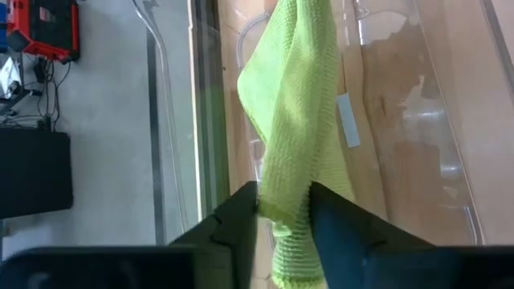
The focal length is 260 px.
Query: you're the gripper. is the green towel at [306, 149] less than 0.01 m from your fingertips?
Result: No
